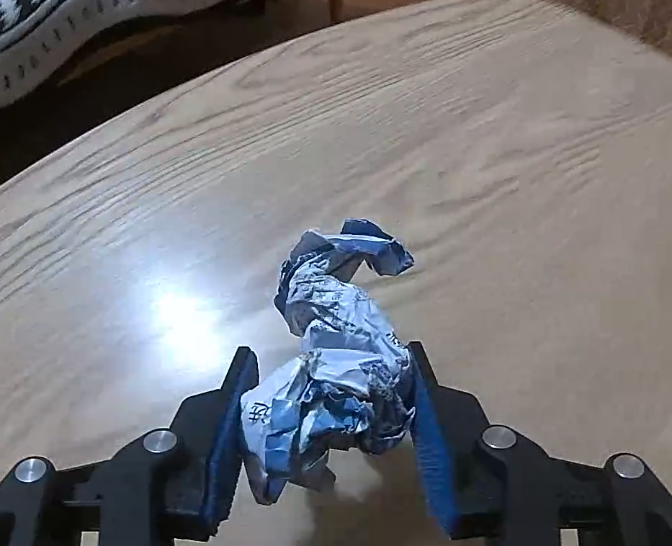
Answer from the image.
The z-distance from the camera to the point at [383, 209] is 21.9 cm.
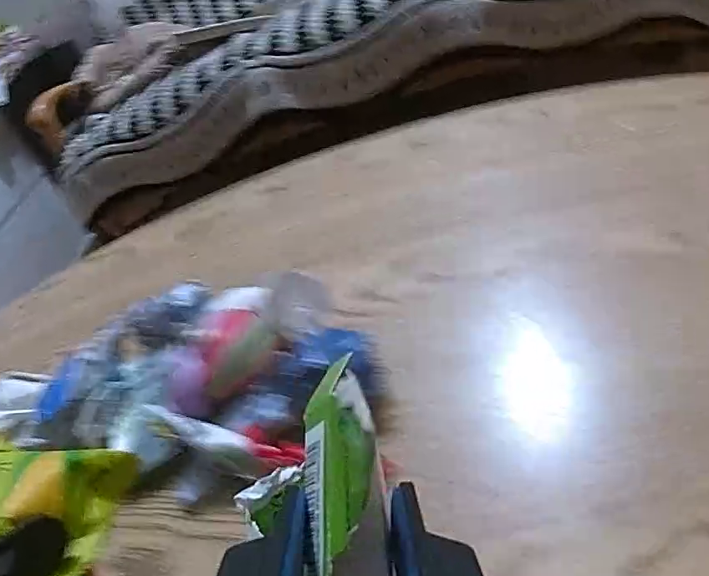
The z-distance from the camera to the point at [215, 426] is 24.6 cm.
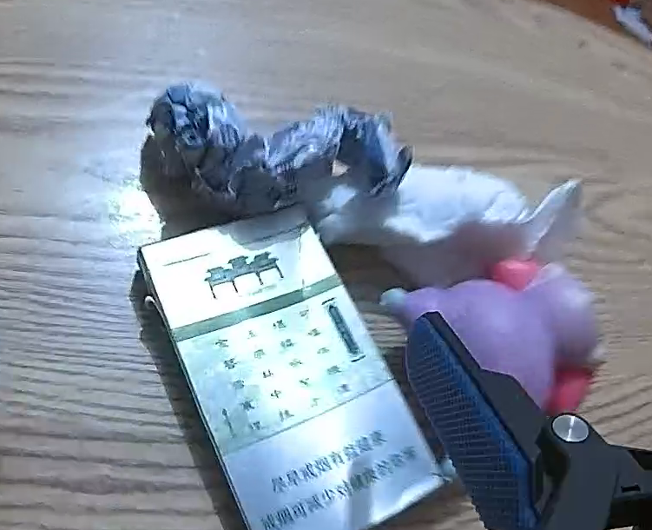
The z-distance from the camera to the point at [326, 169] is 16.5 cm.
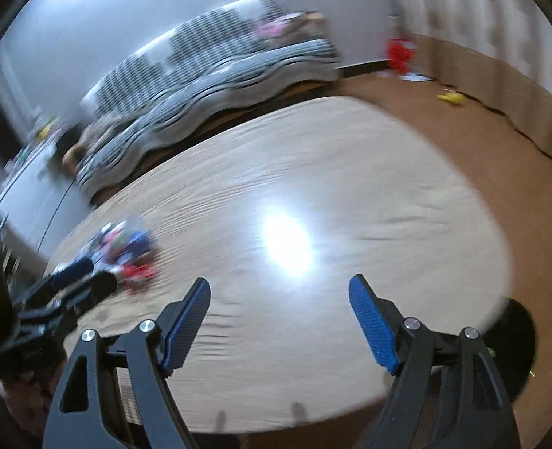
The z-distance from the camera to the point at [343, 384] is 13.8 cm.
